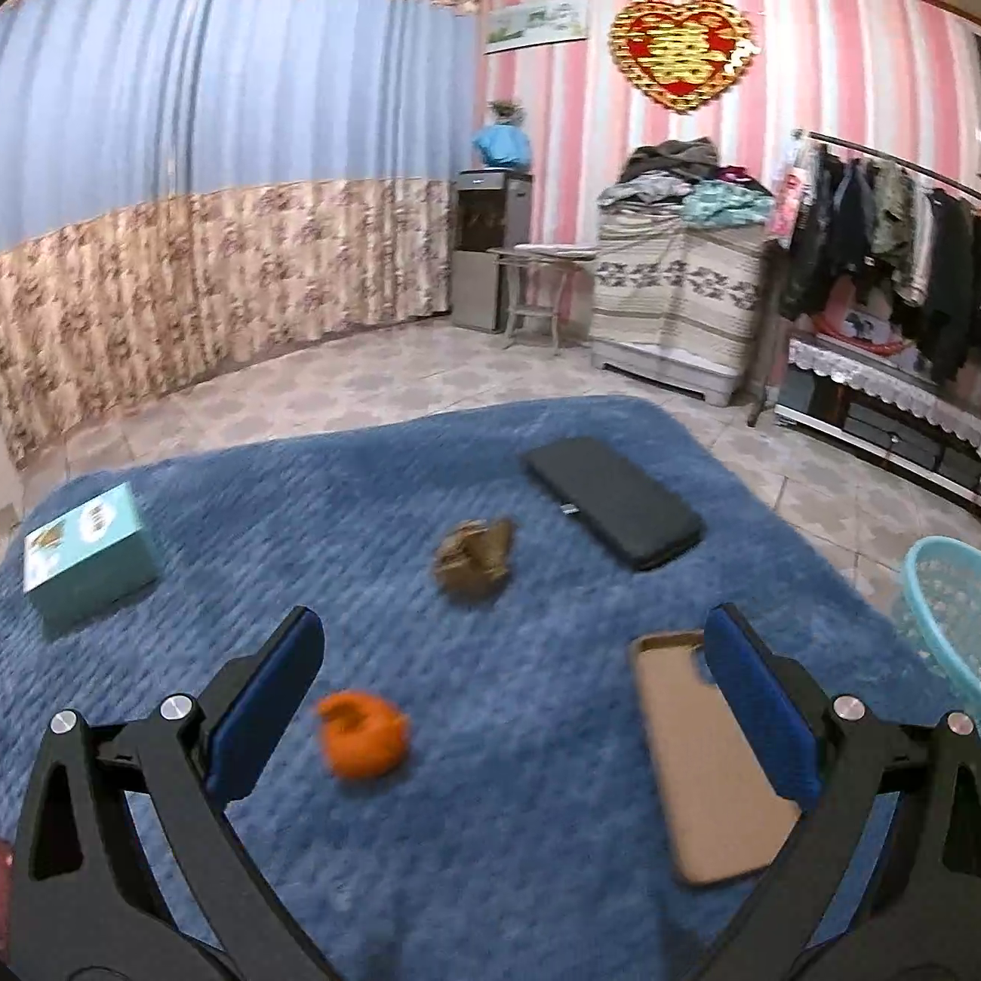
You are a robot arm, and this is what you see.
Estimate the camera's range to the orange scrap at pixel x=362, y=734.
173 mm
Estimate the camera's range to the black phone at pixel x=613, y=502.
355 mm
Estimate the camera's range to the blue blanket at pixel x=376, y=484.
375 mm
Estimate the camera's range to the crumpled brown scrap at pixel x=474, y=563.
277 mm
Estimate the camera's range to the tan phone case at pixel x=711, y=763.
187 mm
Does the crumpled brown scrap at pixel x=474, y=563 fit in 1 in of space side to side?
no
